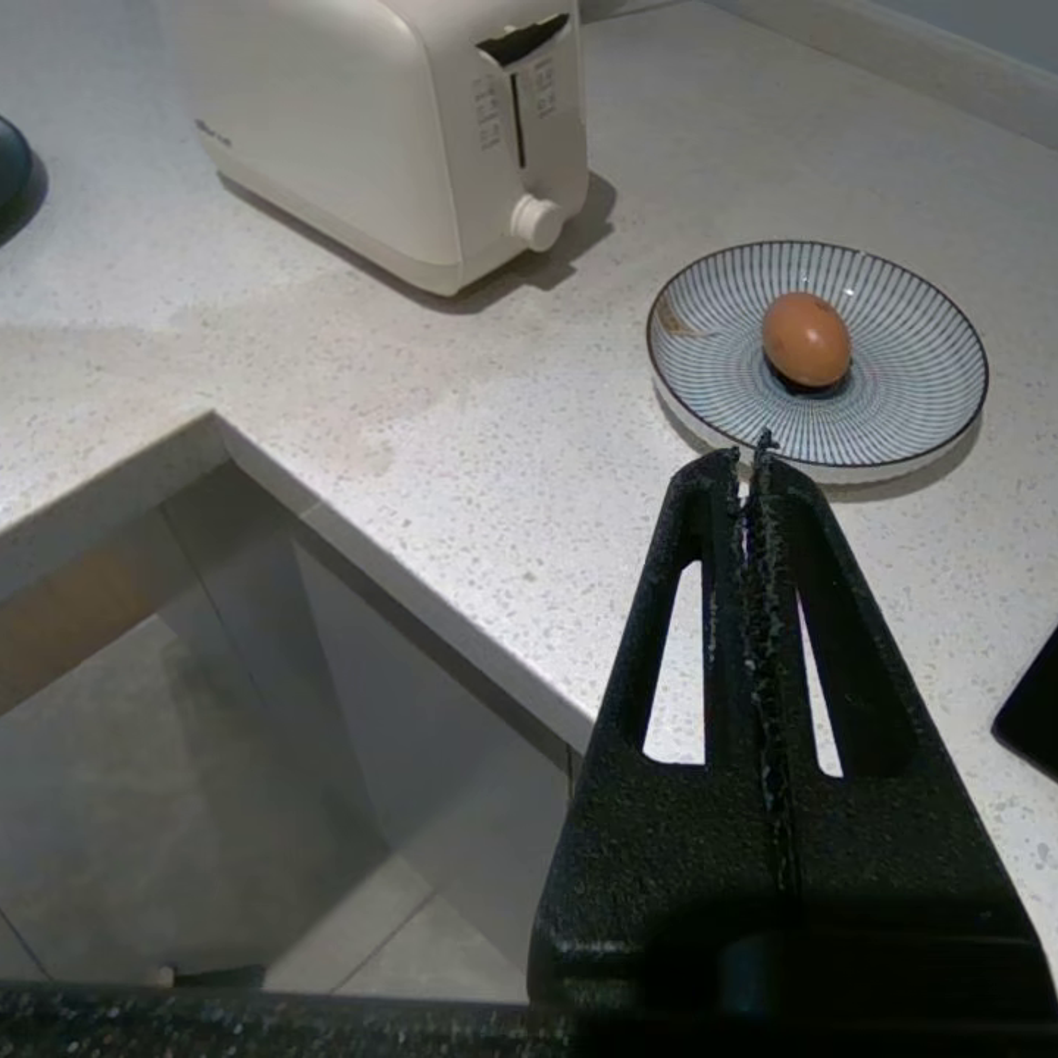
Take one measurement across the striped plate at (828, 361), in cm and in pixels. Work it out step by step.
Actual size: about 18.3 cm
Endpoints: (655, 302), (977, 413)
Apparent size = sqrt((977 - 655)^2 + (413 - 302)^2) = 341 px
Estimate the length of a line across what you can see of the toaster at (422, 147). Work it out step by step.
Actual size: about 23.1 cm
Endpoints: (204, 147), (585, 147)
Apparent size = 585 - 204 = 381 px
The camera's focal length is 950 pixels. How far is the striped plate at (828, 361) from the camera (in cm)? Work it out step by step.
Distance = focal length * actual size / apparent size = 950 * 18.3 / 341 = 51.0 cm
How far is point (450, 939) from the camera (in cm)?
121.9
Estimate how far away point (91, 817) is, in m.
1.259
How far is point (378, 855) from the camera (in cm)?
127.0
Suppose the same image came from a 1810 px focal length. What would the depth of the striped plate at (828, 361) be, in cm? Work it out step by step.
Distance = focal length * actual size / apparent size = 1810 * 18.3 / 341 = 97.1 cm
